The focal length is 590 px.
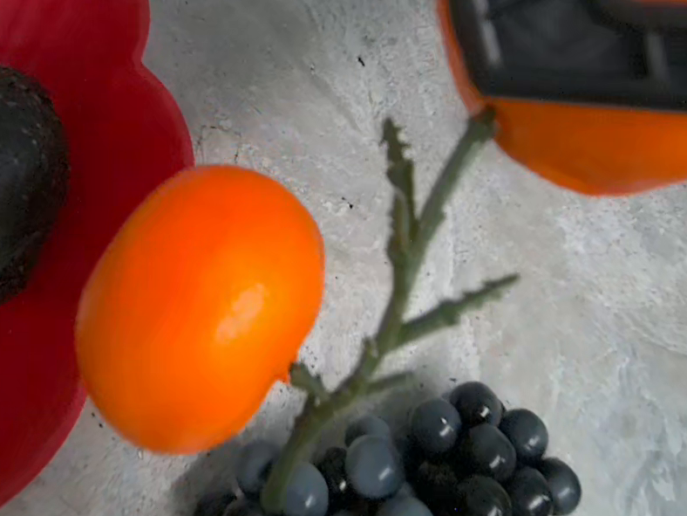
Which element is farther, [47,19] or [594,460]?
[594,460]

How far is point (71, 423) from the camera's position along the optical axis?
0.533 ft

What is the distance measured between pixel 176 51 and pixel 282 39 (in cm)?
5.4

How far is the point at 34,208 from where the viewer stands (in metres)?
0.182

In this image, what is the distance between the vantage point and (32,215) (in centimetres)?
18.3

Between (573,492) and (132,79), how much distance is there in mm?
208

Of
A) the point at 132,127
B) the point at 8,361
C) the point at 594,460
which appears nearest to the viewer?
the point at 8,361

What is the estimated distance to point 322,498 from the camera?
184 millimetres

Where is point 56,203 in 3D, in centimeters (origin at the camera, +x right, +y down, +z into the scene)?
(-10.2, -1.8, 19.4)

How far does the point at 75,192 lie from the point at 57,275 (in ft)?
0.106

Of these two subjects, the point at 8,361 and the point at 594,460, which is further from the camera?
the point at 594,460

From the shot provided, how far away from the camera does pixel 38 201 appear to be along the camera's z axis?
183mm

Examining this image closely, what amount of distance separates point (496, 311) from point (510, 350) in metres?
0.017

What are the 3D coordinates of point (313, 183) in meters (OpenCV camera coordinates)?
(-0.016, -0.032, 0.268)

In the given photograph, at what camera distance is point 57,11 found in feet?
0.729

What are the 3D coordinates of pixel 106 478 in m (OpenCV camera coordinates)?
(-0.086, 0.073, 0.206)

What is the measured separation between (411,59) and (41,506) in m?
0.251

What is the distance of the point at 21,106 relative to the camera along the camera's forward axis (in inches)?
7.06

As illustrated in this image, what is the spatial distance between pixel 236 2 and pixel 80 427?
0.652 ft

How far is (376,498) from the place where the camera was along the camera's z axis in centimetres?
18.6

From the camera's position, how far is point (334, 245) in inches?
10.29

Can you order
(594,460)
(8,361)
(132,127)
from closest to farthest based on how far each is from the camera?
(8,361), (132,127), (594,460)
